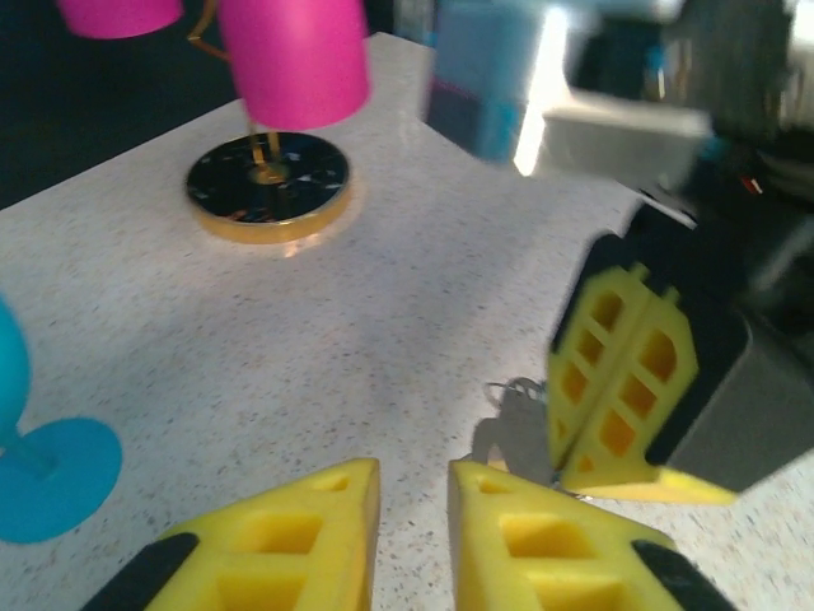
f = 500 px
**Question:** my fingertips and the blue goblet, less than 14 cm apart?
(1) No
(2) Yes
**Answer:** 1

